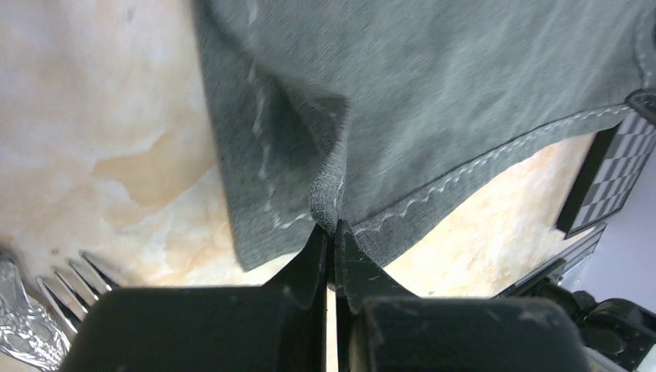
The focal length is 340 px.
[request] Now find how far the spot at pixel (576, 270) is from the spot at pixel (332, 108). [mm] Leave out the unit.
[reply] 783
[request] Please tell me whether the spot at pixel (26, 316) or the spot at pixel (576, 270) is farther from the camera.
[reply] spot at pixel (576, 270)
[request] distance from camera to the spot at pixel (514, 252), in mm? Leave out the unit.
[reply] 434
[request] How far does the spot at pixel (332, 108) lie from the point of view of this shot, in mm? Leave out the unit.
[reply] 159
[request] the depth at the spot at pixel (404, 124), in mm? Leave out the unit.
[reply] 202
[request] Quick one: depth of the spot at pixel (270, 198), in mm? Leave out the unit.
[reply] 169
